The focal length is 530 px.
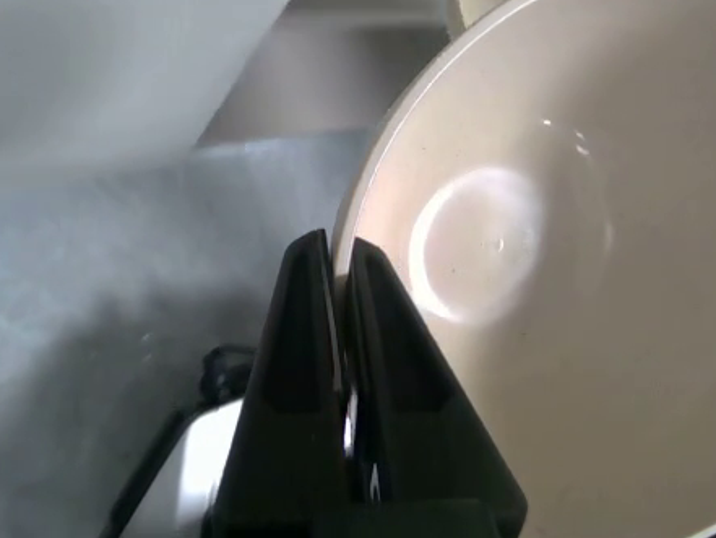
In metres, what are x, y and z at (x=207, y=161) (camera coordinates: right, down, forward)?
(-0.226, -0.159, 0.767)

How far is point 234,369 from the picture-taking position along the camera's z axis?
0.544m

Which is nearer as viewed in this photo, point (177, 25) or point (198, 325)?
point (177, 25)

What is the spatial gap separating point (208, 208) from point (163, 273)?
118 millimetres

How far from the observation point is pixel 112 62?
0.324m

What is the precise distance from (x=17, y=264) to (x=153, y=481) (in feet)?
1.162

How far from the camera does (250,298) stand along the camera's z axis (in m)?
0.779

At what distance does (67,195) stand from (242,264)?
25.9 centimetres

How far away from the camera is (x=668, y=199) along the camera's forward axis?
0.177 m

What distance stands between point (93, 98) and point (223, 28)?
12.4 centimetres

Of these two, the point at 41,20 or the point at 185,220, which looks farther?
the point at 185,220

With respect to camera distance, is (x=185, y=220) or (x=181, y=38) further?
(x=185, y=220)

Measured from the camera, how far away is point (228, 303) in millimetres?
762

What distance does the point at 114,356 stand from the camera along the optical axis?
677 mm

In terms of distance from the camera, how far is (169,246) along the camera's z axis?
0.730m

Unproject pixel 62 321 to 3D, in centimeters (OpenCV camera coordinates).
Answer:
(-38.8, 6.8, 65.0)

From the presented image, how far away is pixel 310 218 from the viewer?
33.05 inches
